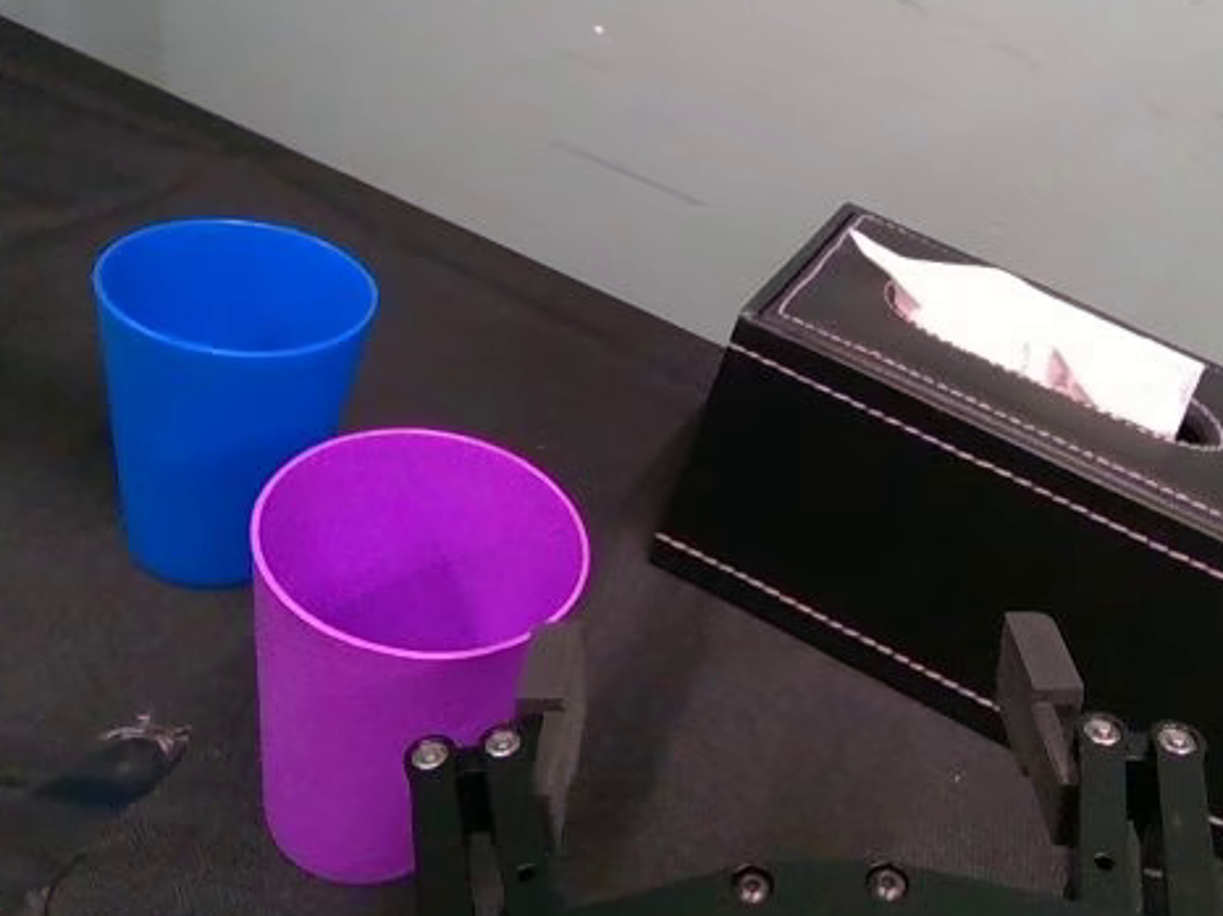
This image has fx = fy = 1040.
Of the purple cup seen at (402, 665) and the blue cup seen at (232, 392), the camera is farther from the blue cup.
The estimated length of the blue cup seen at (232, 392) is 4 in.
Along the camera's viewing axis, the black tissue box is 11 in out.
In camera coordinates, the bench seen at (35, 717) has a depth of 9 in.
